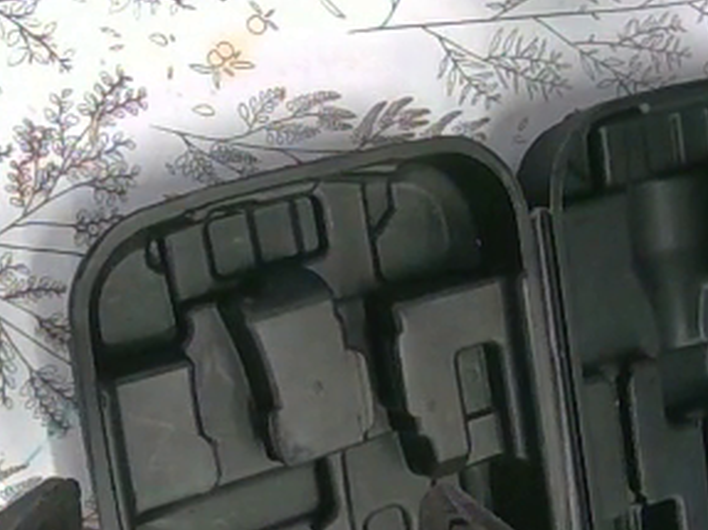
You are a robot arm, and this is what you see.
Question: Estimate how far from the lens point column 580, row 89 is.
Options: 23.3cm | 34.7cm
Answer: 34.7cm

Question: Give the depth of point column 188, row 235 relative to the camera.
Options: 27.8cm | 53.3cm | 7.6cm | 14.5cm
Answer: 27.8cm

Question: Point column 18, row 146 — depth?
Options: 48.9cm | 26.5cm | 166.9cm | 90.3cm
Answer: 26.5cm

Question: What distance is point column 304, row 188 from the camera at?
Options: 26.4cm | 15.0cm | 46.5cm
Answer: 26.4cm

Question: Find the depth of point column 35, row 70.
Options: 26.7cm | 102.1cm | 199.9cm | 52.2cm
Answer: 26.7cm

